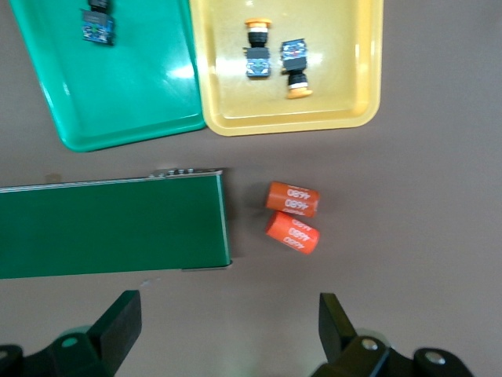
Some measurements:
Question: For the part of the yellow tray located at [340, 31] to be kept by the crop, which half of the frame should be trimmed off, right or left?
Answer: left

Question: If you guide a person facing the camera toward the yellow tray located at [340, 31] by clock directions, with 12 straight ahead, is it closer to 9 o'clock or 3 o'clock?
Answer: 9 o'clock

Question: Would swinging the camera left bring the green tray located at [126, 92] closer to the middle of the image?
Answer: yes

